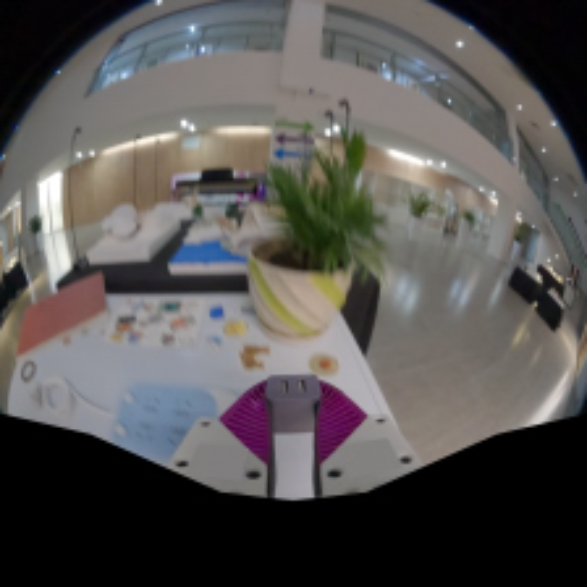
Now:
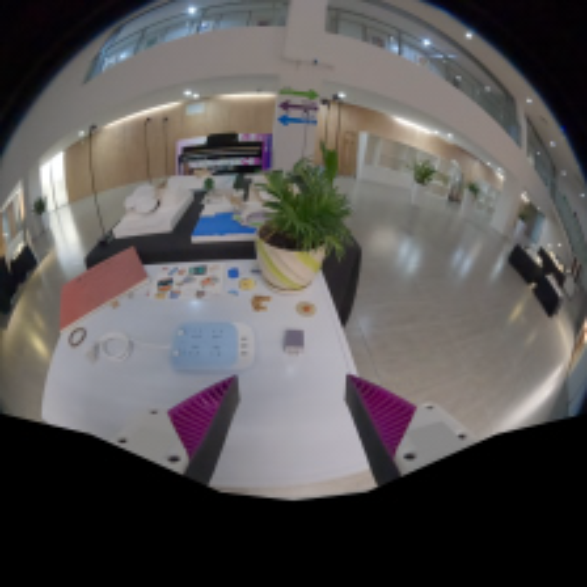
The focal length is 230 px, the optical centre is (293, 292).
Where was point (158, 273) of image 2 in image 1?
[120, 307]
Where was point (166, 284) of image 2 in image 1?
[126, 322]
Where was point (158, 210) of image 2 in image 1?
[137, 236]
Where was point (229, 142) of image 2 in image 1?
[223, 178]
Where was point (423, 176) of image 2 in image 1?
[419, 209]
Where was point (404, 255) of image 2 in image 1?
[403, 291]
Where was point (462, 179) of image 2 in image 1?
[457, 209]
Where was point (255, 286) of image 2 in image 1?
[247, 332]
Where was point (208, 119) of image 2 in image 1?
[203, 154]
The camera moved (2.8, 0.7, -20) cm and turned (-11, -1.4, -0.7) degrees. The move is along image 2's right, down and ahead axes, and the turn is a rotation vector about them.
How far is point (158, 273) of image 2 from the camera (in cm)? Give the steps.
In image 1: (120, 307)
Lens distortion: too large to triangulate
Depth by eye ≈ 64.3 cm
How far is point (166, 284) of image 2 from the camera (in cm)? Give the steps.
In image 1: (126, 322)
Lens distortion: too large to triangulate
Depth by eye ≈ 61.0 cm
